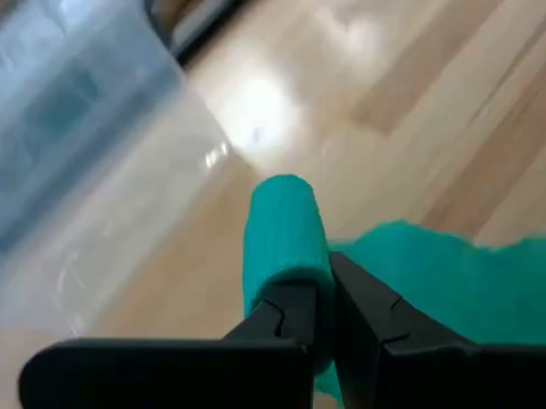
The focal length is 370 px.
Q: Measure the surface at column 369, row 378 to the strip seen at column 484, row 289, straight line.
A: ~15.3 centimetres
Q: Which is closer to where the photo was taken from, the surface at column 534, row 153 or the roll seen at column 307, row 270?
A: the roll seen at column 307, row 270
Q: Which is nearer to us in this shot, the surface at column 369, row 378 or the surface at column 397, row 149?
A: the surface at column 369, row 378
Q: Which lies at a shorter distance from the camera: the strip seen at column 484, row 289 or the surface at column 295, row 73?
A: the strip seen at column 484, row 289
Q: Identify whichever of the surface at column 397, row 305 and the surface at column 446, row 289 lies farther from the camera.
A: the surface at column 446, row 289
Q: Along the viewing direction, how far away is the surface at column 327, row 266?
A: ~8.7 centimetres
